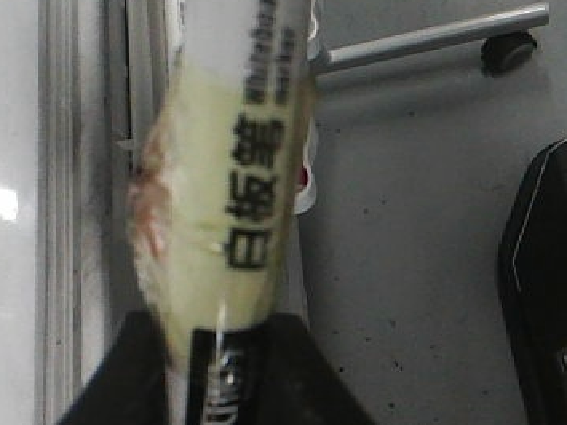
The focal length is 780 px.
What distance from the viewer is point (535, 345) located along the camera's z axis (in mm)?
908

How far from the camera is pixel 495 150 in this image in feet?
3.624

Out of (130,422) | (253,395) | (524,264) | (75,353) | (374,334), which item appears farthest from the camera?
(374,334)

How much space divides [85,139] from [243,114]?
13.8cm

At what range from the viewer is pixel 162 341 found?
10.1 centimetres

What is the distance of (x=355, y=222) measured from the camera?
1.135m

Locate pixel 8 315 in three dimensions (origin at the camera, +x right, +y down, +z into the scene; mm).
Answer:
(-68, 26, 194)

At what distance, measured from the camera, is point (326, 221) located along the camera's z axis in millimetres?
1146

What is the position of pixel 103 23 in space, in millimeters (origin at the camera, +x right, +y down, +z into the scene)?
(-54, -57, 231)

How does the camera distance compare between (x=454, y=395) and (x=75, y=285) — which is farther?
(x=454, y=395)

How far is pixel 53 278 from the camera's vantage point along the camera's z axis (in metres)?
0.202

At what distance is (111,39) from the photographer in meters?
0.235

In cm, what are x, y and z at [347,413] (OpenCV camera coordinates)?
(0.7, 2.2, 8.9)

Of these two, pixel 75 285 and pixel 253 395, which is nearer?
pixel 253 395

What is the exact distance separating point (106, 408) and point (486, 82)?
1.109 metres

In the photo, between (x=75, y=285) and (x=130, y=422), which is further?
(x=75, y=285)

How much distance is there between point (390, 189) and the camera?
1.132m

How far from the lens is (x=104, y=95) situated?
0.224 meters

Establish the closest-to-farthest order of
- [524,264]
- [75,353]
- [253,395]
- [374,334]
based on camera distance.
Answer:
1. [253,395]
2. [75,353]
3. [524,264]
4. [374,334]

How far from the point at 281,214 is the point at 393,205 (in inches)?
40.94

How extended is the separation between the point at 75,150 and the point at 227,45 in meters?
0.140

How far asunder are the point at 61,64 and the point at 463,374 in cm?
90.8

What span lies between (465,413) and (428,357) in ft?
0.256
